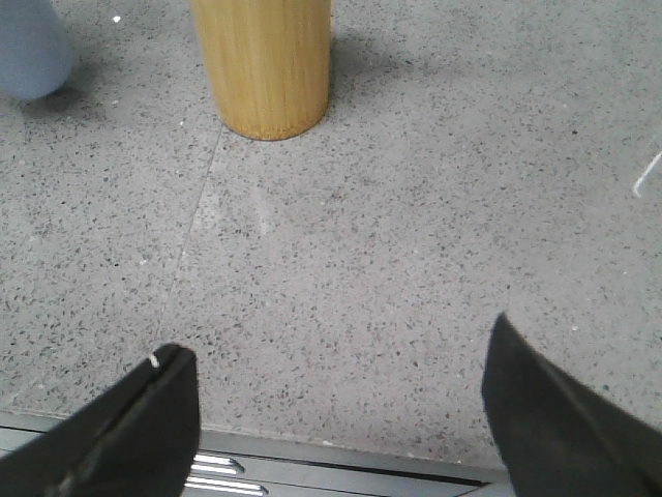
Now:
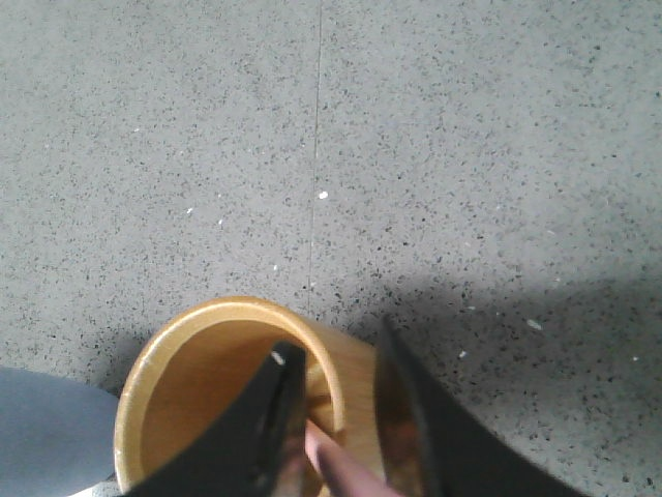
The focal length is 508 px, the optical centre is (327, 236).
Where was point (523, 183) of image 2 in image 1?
[415, 0]
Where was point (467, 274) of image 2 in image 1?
[370, 36]
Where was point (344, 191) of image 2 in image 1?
out of view
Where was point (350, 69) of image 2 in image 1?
out of view
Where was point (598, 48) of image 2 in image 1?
out of view
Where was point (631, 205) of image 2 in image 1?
[475, 19]
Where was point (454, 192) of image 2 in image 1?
out of view
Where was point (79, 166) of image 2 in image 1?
out of view
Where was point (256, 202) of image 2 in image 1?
out of view
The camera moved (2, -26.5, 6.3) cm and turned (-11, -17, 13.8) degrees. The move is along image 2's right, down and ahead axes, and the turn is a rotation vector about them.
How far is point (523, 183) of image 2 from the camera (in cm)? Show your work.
Same point in image 1: (415, 0)
Lens distortion: small
Corrected for the turn = (415, 0) rotated by (11, 17, -13.8) degrees = (517, -200)
Shift in y = -200 − 183 = -383 px
Pixels from centre = -200 − 236 = -436 px
Depth = (focal length × move down − pixels from centre × move ahead) / shift = (508 × (-26.5) − (-436) × 6.3) / (-383) = (-13462 − (-2746.8)) / (-383) = -10715.2 / (-383) = 28.0 cm
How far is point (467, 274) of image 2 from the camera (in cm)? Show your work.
Same point in image 1: (370, 36)
Lens distortion: small
Corrected for the turn = (370, 36) rotated by (11, 17, -13.8) degrees = (470, -130)
Shift in y = -130 − 274 = -404 px
Pixels from centre = -130 − 236 = -366 px
Depth = (focal length × move down − pixels from centre × move ahead) / shift = (508 × (-26.5) − (-366) × 6.3) / (-404) = (-13462 − (-2305.8)) / (-404) = -11156.2 / (-404) = 27.6 cm
